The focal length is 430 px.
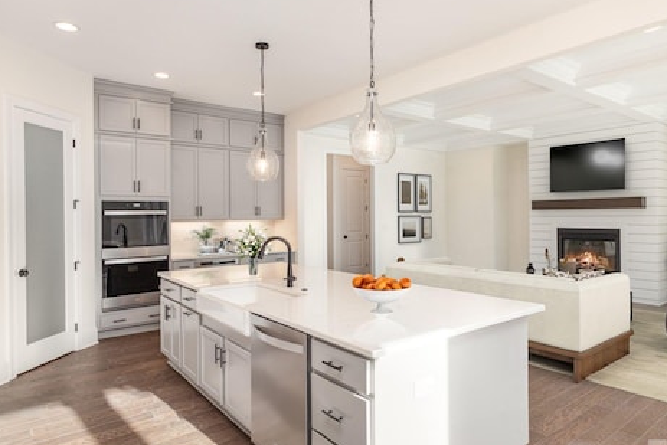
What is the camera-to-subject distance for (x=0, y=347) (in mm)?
3606

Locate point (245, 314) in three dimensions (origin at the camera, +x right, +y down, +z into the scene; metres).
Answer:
(-0.51, 0.54, 2.53)

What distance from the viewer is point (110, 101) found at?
190 inches

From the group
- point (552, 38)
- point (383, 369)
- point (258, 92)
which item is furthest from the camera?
point (258, 92)

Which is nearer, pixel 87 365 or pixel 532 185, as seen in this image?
pixel 87 365

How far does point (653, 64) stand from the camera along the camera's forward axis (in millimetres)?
3836

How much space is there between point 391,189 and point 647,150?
13.1 ft

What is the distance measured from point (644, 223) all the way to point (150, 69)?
23.1 feet

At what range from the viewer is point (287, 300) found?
8.68 feet

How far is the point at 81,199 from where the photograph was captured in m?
4.47

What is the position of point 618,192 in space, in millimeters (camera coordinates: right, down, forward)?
(4488, -478, 6749)

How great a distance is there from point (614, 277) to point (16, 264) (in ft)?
17.7

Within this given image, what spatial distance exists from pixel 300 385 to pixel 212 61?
11.0ft

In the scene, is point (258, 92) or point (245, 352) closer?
point (245, 352)

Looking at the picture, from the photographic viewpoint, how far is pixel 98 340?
473 centimetres

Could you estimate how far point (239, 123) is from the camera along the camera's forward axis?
20.1 ft

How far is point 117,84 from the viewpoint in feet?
16.0

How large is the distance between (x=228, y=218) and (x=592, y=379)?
4550 mm

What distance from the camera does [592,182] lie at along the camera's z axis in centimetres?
682

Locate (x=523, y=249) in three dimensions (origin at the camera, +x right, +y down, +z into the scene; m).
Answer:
(3.70, 0.53, 8.37)

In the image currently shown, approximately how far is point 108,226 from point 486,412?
4.29 meters

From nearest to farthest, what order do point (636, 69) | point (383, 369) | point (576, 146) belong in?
point (383, 369) → point (636, 69) → point (576, 146)

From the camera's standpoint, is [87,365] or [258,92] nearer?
[87,365]
